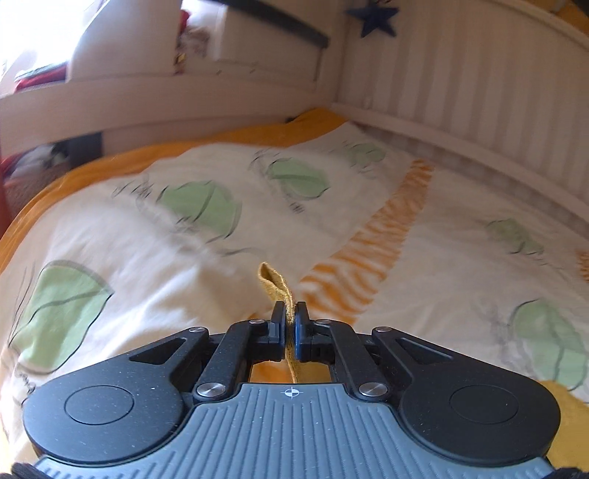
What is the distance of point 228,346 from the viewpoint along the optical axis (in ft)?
0.27

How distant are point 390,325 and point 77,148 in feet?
2.06

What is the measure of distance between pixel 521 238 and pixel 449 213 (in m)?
0.31

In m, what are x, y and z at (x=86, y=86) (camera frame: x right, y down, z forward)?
(-0.382, -0.299, 0.337)

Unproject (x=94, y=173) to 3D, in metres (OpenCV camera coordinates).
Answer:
(-0.333, -0.123, 0.365)

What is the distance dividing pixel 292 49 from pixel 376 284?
893 mm

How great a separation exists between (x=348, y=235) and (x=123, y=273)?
40.8cm

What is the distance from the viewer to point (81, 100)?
34.4 cm

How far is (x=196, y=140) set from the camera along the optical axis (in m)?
0.64

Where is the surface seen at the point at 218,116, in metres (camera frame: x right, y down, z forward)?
(-0.199, -0.353, 0.673)

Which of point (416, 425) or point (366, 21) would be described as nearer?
point (416, 425)

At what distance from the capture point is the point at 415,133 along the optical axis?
1.01 m

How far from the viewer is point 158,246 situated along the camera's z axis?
0.821 ft

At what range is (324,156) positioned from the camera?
658 millimetres

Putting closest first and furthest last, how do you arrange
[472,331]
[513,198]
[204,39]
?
1. [472,331]
2. [204,39]
3. [513,198]

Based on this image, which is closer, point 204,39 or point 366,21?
point 204,39

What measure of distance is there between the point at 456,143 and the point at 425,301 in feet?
2.92

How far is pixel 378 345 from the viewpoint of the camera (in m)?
0.09

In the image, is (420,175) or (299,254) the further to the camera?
(420,175)

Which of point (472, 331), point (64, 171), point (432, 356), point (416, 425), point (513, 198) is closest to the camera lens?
point (416, 425)

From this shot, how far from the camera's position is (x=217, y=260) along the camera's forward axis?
282mm

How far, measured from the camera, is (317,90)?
103.9 cm

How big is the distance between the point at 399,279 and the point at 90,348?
0.43 metres
